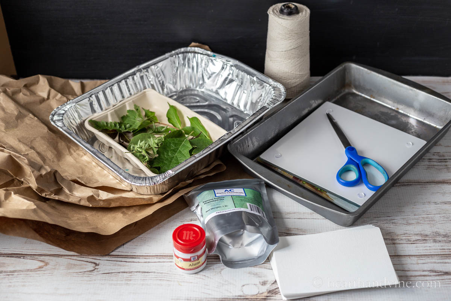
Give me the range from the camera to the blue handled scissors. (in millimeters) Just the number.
1007
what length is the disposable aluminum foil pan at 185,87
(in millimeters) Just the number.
407
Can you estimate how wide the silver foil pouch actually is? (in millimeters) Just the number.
138
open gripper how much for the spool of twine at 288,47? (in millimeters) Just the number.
76
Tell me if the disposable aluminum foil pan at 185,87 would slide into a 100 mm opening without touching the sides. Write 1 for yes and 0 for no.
0
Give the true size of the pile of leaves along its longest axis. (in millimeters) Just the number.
201
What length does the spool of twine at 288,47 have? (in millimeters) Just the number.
168
